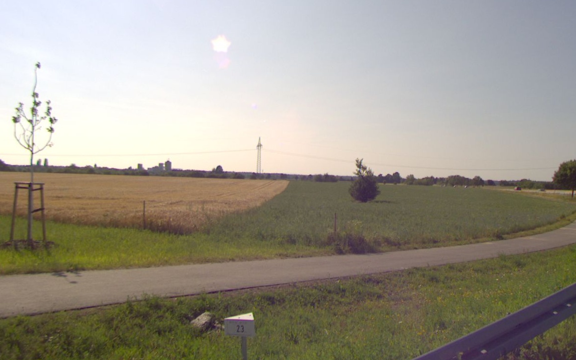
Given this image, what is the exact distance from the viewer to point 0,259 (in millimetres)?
11233

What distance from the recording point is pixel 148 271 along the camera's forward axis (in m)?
10.5

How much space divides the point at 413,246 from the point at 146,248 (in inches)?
399

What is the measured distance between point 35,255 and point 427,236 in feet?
49.7

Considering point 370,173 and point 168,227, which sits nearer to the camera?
point 168,227

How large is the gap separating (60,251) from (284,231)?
8.04m

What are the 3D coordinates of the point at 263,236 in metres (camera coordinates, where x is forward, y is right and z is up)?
(18.19, -0.88, -2.03)

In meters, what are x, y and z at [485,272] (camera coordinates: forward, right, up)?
(13.24, 5.45, -2.43)

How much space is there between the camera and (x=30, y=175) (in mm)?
13999

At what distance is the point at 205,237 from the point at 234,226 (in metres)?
2.43

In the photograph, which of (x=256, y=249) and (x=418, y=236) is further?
(x=418, y=236)

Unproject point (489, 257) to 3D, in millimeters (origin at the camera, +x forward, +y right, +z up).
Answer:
(15880, 6635, -2461)

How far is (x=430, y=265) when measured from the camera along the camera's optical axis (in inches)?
519

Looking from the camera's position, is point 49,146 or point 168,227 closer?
point 49,146

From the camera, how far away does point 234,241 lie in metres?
17.2

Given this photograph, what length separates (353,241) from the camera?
16918 mm

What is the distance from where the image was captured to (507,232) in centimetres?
2895

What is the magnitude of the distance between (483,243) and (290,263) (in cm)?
1331

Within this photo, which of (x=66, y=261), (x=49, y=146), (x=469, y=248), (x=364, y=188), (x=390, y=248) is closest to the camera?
(x=66, y=261)

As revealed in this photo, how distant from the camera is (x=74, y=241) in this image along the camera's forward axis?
14864mm

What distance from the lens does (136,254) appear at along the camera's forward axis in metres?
13.2

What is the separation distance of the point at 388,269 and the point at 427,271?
939 millimetres

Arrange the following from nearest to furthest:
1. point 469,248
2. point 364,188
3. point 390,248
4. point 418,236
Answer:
1. point 390,248
2. point 469,248
3. point 418,236
4. point 364,188
